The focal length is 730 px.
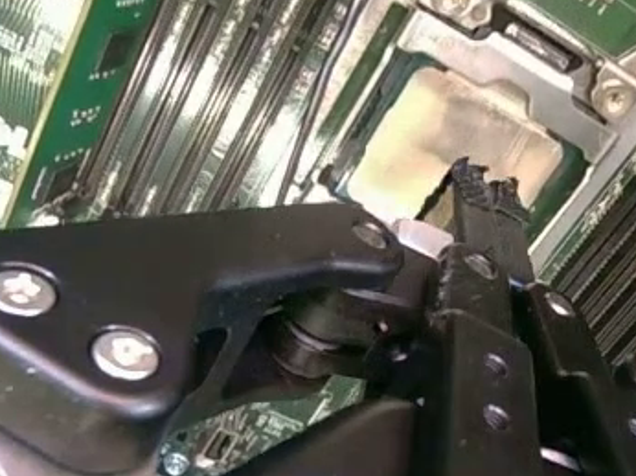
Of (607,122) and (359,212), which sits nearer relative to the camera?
(359,212)

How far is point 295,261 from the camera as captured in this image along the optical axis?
10.0 centimetres

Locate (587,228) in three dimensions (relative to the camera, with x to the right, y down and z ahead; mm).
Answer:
(72, -3, 189)

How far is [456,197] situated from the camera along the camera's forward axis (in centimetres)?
15.4

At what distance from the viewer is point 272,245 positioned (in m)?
0.101

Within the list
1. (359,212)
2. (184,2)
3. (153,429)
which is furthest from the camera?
(184,2)

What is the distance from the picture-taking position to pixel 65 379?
67 mm

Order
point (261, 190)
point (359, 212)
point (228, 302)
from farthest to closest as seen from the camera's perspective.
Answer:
point (261, 190)
point (359, 212)
point (228, 302)

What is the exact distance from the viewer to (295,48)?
17.3 centimetres

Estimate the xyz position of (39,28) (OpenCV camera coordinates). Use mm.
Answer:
(-63, -48, 177)

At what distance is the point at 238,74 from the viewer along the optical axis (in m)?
0.176

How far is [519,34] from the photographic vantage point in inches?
6.43

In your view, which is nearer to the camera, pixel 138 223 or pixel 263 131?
pixel 138 223

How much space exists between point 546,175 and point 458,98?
3.0 centimetres

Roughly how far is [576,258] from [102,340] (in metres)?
0.151

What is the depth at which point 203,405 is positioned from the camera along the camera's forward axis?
0.097 metres

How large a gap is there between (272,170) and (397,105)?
0.120ft

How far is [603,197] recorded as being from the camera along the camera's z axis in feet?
0.604

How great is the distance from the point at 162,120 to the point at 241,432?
105 mm

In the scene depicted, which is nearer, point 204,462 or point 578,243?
point 578,243

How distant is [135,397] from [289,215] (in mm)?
47

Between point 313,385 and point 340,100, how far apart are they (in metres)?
0.088

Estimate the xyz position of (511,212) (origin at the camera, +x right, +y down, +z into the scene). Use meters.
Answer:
(0.041, -0.006, 0.152)
